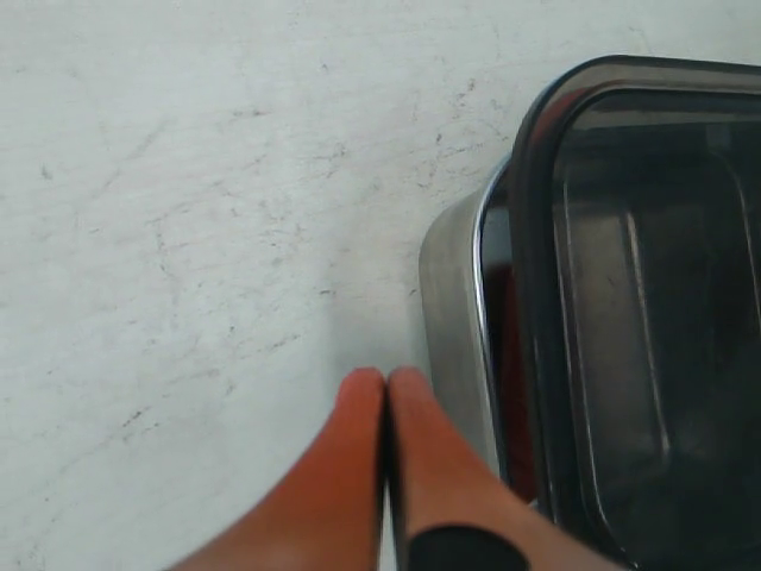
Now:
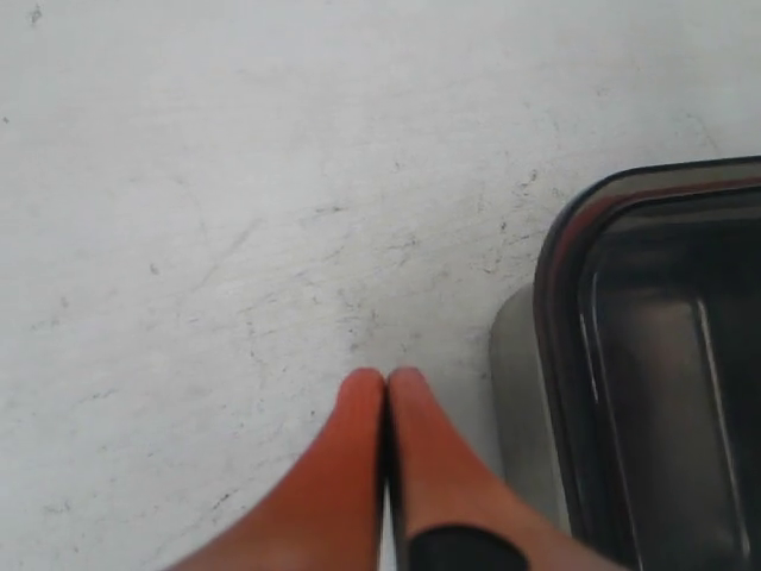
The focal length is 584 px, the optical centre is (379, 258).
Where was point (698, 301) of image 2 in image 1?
[628, 218]
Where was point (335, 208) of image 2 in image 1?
[256, 112]
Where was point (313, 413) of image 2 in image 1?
[232, 330]
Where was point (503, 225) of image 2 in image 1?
[438, 137]
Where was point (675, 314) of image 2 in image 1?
[607, 231]
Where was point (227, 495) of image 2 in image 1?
[139, 414]
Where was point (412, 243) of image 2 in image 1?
[340, 153]
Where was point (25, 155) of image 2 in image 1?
out of view
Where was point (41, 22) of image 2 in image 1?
out of view
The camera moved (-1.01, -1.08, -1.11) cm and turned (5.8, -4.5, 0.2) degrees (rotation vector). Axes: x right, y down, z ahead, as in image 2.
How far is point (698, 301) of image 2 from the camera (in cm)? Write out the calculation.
Match in image 1: (628, 218)
Lens distortion: small
Corrected for the turn = (628, 218) rotated by (-5.8, 4.5, -0.2) degrees = (684, 276)
Parallax in y = 276 - 301 = -25 px
Pixels from centre = 276 - 258 = 18 px
Depth = (focal length · move down - pixels from centre · move ahead) / parallax = (584 · (-1.08) - 18 · (-1.11)) / (-25) = (-630.72 - (-19.98)) / (-25) = -610.74 / (-25) = 24.4 cm
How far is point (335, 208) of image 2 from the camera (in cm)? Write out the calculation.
Match in image 1: (256, 112)
Lens distortion: small
Corrected for the turn = (256, 112) rotated by (-5.8, 4.5, -0.2) degrees = (305, 175)
Parallax in y = 175 - 208 = -33 px
Pixels from centre = 175 - 258 = -83 px
Depth = (focal length · move down - pixels from centre · move ahead) / parallax = (584 · (-1.08) - (-83) · (-1.11)) / (-33) = (-630.72 - 92.13) / (-33) = -722.85 / (-33) = 21.9 cm
